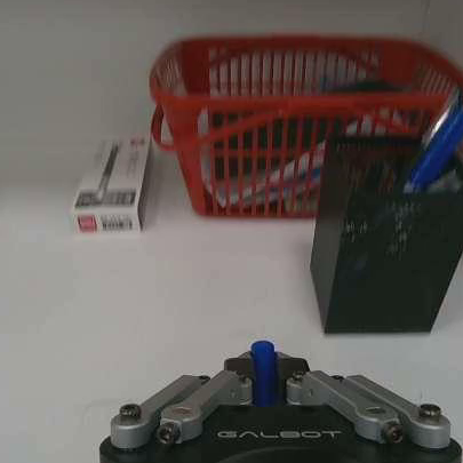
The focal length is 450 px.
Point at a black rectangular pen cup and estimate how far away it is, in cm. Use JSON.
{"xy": [396, 252], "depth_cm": 25.2}
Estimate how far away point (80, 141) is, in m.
0.522
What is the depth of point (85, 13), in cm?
43.9
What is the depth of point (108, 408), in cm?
25.3
